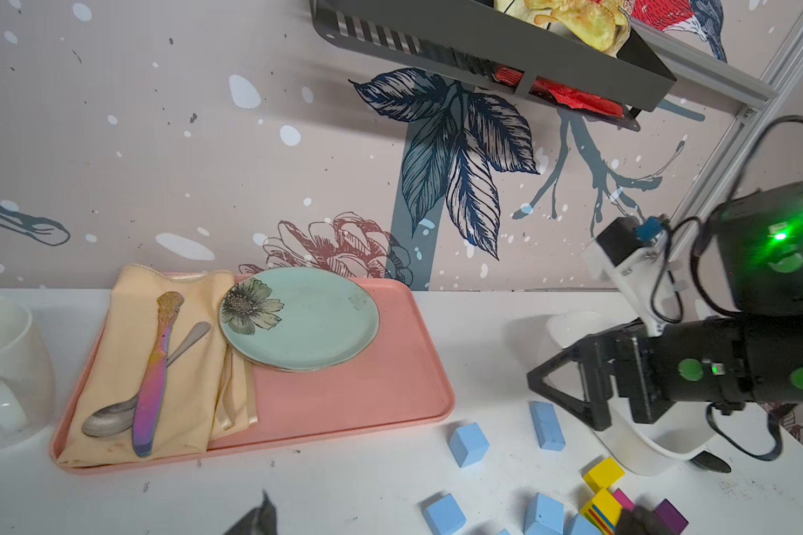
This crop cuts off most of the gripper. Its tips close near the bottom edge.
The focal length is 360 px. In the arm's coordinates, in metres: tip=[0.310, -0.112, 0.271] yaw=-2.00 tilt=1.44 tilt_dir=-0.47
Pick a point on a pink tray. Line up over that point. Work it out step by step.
Pink tray: at (390, 389)
Where the gripper would land: below the image
Gap right in the image ~ -0.003 m
Gap up in the image ~ 0.277 m
Image right, in the arm's axes = (cos(yaw), sin(yaw)) = (cos(-2.00), sin(-2.00)) = (-0.416, -0.909)
Image up, in the arm's axes = (-sin(yaw), cos(yaw)) = (0.909, -0.416)
Move = gap right * image right + gap up * image up = -0.003 * (-0.416, -0.909) + 0.277 * (0.909, -0.416) = (0.253, -0.113) m
Target = tip + move = (0.310, -0.112) + (0.253, -0.113) = (0.563, -0.225) m
Distance to move = sqrt(0.253**2 + (-0.113)**2) = 0.277 m
Lined up already (within 0.02 m)? 0.277 >= 0.02, so no
